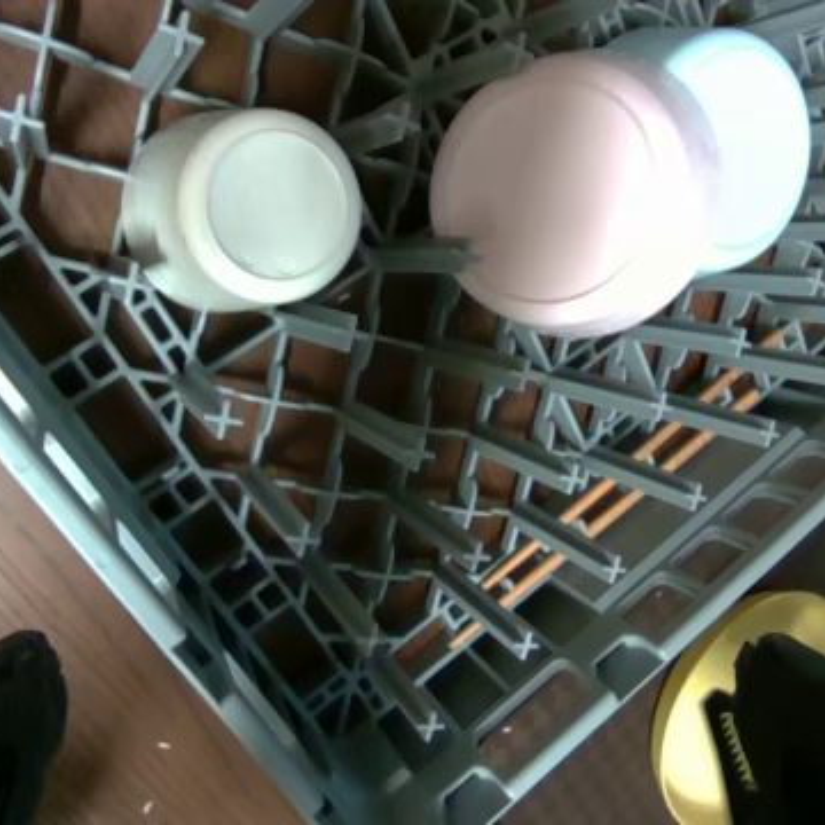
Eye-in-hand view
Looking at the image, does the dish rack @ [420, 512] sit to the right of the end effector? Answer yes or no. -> yes
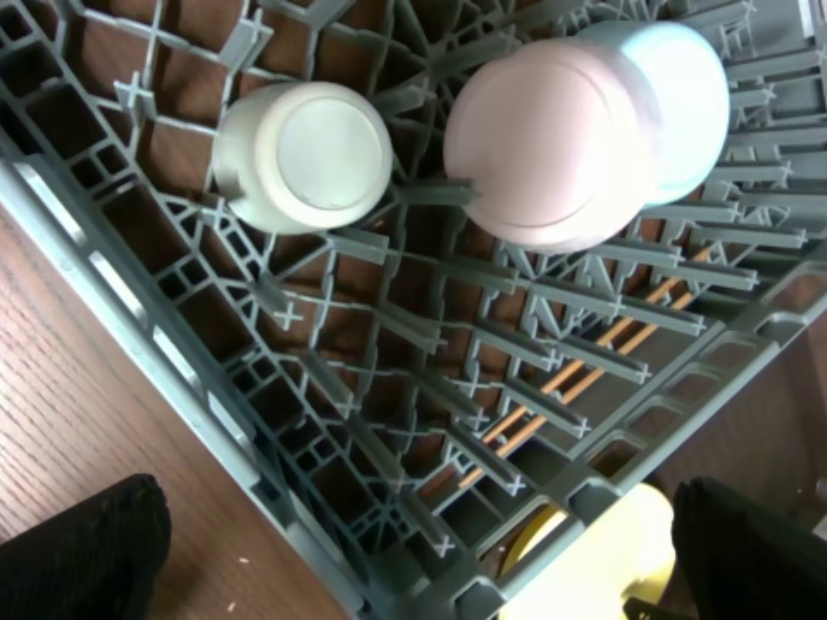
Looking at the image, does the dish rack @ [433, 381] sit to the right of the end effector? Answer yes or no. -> yes
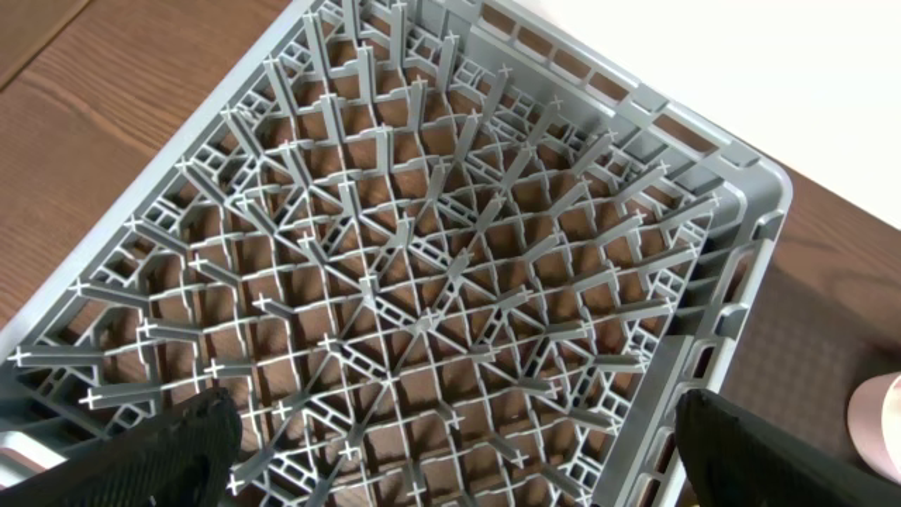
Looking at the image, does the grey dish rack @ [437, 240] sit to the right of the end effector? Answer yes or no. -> no
